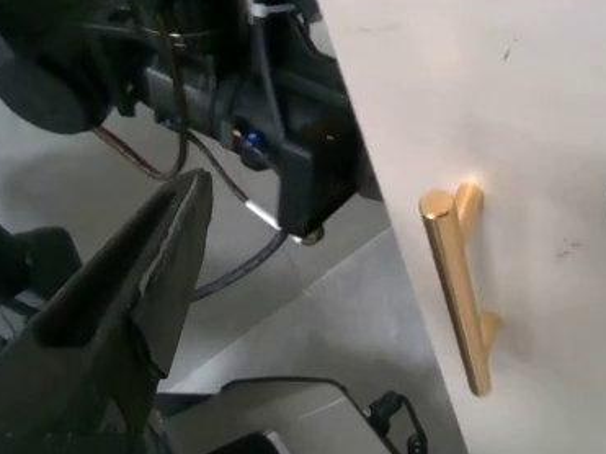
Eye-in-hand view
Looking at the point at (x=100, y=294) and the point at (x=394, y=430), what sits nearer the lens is the point at (x=100, y=294).
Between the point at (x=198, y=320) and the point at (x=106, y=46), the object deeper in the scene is the point at (x=198, y=320).
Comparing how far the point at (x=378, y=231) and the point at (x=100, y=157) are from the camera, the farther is the point at (x=378, y=231).
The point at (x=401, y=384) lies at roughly 0.82 m from the camera.
